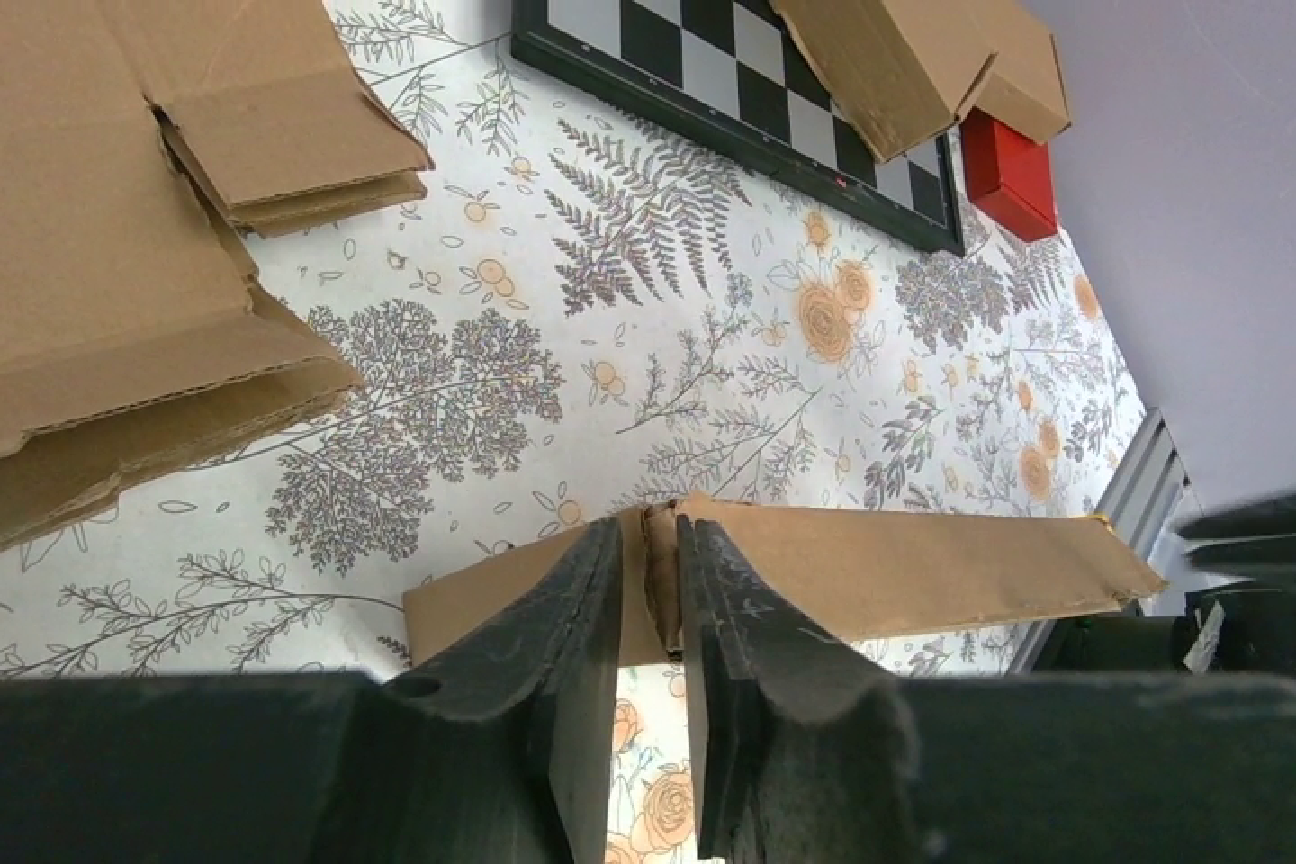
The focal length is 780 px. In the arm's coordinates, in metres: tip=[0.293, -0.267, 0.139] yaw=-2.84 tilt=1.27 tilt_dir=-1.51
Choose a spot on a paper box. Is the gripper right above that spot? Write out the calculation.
Paper box: pixel (899, 54)
Where the gripper would land: (651, 537)
Error right in the image ≈ 0.203 m
Error up in the image ≈ 0.285 m
Image right, in the arm's axes = (cos(yaw), sin(yaw)) = (cos(-2.84), sin(-2.84)) = (-0.955, -0.297)
Image up, in the arm's axes = (-sin(yaw), cos(yaw)) = (0.297, -0.955)
Move = error right * image right + error up * image up = 0.203 * (-0.955, -0.297) + 0.285 * (0.297, -0.955) = (-0.109, -0.332) m
Goal = tip + move = (0.293, -0.267) + (-0.109, -0.332) = (0.184, -0.599) m
Length of the move = sqrt((-0.109)^2 + (-0.332)^2) = 0.349 m
Lined up (within 0.02 m)? 0.349 >= 0.02, so no
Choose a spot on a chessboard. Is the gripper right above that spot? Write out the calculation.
Chessboard: pixel (693, 63)
Where the gripper would land: (651, 537)
Error right in the image ≈ 0.100 m
Error up in the image ≈ 0.252 m
Image right, in the arm's axes = (cos(yaw), sin(yaw)) = (cos(-2.84), sin(-2.84)) = (-0.955, -0.297)
Image up, in the arm's axes = (-sin(yaw), cos(yaw)) = (0.297, -0.955)
Move = error right * image right + error up * image up = 0.100 * (-0.955, -0.297) + 0.252 * (0.297, -0.955) = (-0.021, -0.270) m
Goal = tip + move = (0.293, -0.267) + (-0.021, -0.270) = (0.272, -0.537) m
Length of the move = sqrt((-0.021)^2 + (-0.270)^2) = 0.271 m
Lined up (within 0.02 m)? 0.271 >= 0.02, so no
